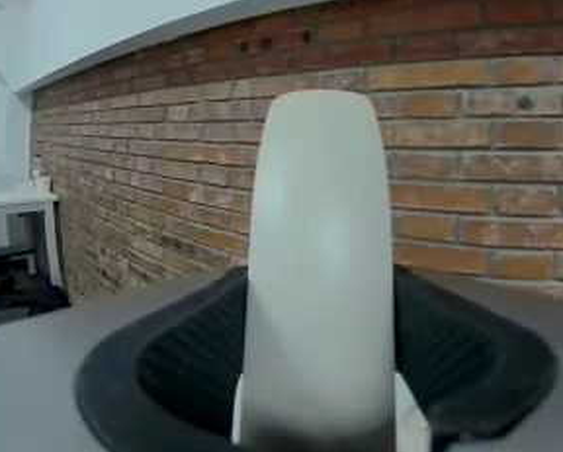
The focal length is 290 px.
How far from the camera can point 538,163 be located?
39.9cm

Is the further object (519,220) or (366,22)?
(366,22)

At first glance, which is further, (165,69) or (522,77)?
(165,69)

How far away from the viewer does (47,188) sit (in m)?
1.668

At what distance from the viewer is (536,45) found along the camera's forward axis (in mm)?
336

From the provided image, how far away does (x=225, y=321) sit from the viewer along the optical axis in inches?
3.59

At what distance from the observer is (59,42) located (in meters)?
1.108

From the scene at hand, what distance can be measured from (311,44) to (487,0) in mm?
389

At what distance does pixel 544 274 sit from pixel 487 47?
43.7 cm

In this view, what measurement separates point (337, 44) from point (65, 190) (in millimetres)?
1695

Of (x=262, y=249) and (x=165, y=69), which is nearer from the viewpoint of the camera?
(x=262, y=249)

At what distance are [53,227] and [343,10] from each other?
1989 millimetres

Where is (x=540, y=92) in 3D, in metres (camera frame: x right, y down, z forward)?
(0.452, -0.198, 0.361)

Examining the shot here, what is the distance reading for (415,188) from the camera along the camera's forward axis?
1.748 feet

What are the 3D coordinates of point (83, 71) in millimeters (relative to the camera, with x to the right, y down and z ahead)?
(-1065, -713, 1262)

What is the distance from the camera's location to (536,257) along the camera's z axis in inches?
17.40

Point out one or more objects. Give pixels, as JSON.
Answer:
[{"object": "handset", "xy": [319, 271]}]

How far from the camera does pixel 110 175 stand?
117.9 cm
